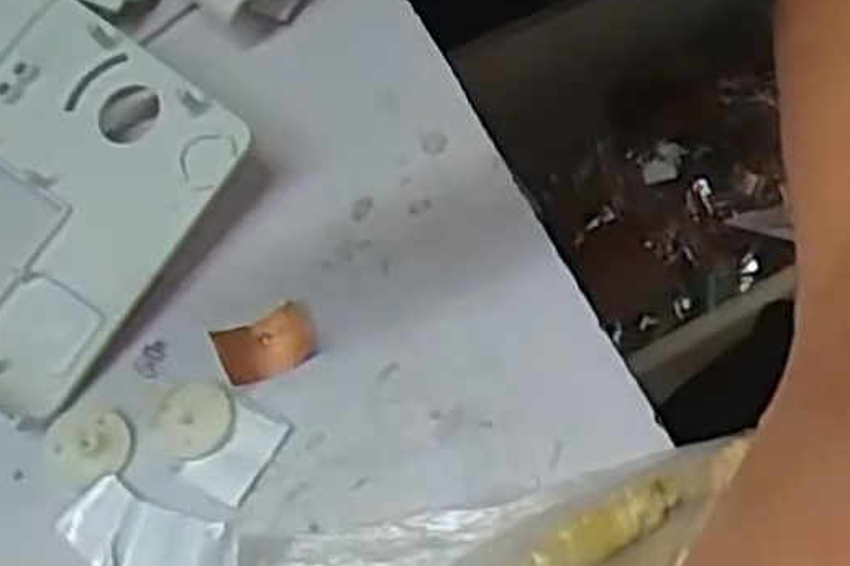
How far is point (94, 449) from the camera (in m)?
0.332
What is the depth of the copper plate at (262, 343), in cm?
35.3
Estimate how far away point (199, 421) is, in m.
0.337
